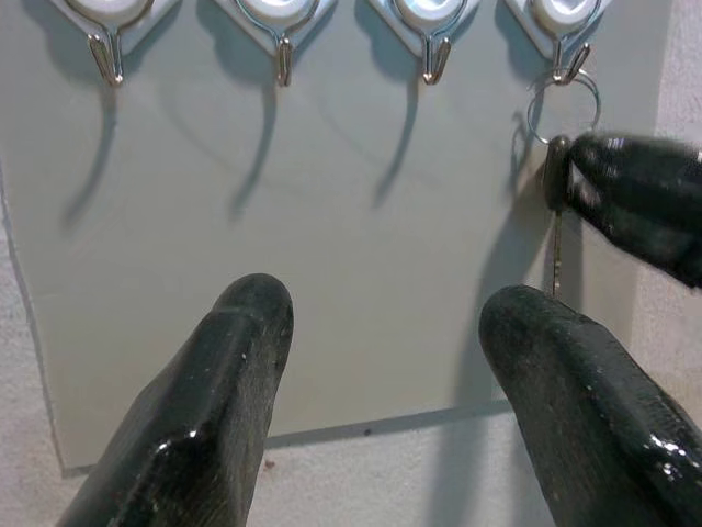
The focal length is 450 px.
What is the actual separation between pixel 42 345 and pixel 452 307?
18.4cm

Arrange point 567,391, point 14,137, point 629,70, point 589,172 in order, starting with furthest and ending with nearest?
point 629,70
point 589,172
point 14,137
point 567,391

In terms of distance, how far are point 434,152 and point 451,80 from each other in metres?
0.031

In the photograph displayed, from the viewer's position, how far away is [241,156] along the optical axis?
184mm

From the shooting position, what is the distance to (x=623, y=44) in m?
0.209

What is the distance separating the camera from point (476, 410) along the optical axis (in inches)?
9.64

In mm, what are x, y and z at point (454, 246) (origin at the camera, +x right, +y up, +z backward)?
(48, 7, -213)

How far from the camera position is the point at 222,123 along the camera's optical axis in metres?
0.179

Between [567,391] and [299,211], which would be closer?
[567,391]

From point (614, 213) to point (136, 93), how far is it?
19.5 centimetres

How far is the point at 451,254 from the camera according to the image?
0.214 metres

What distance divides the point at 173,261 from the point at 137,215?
0.023 meters

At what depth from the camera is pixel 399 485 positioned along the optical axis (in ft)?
0.809

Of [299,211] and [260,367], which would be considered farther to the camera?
[299,211]

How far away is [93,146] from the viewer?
0.560ft

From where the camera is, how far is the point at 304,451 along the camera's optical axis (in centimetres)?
22.8

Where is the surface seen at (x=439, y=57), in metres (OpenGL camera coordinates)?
(0.037, 0.088, -0.191)
